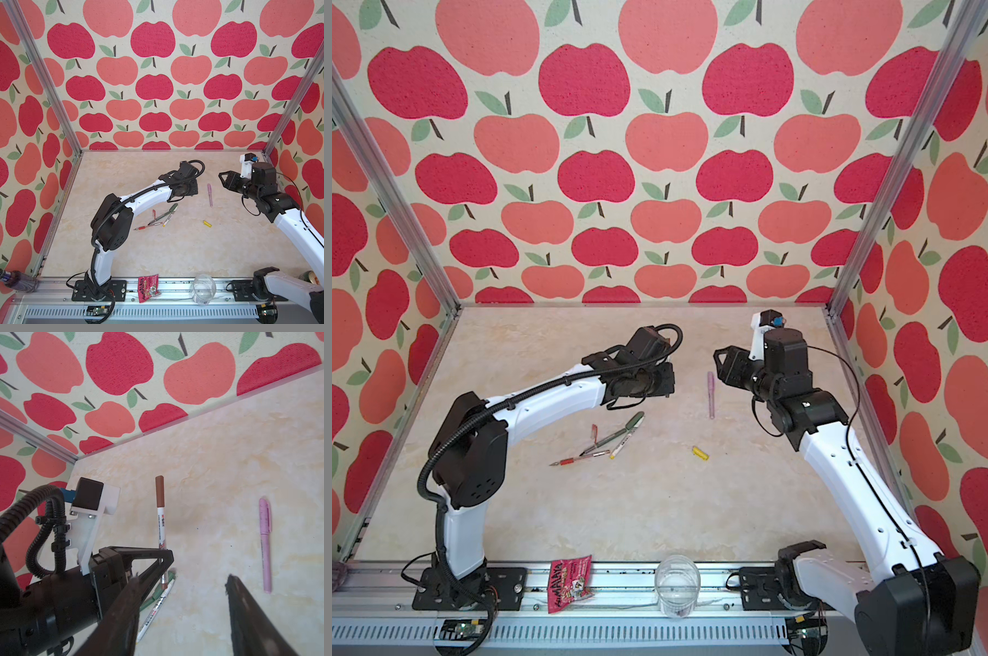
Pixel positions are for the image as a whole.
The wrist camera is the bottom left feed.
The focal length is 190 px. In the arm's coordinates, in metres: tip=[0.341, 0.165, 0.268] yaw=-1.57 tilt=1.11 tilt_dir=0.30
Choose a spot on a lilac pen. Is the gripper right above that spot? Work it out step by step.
Lilac pen: pixel (265, 546)
Going straight down, the gripper lands at: (269, 598)
Error right in the picture ≈ 0.012 m, ignoring height (the point only appears left of the landing spot because of the viewpoint)
Error up in the picture ≈ 0.066 m
Picture right, in the arm's axes = (cos(yaw), sin(yaw)) = (cos(-1.57), sin(-1.57)) = (0.001, -1.000)
Picture up, in the arm's axes = (-sin(yaw), cos(yaw)) = (1.000, 0.001)
Move = error right × picture right + error up × picture up = 0.012 × (0.001, -1.000) + 0.066 × (1.000, 0.001) = (0.066, -0.012) m
Goal = tip + move = (0.341, 0.165) + (0.066, -0.012) = (0.407, 0.153) m
Length of the move = √(0.066² + (-0.012)²) = 0.067 m
Lined up (within 0.02 m)? 0.067 ≥ 0.02, so no
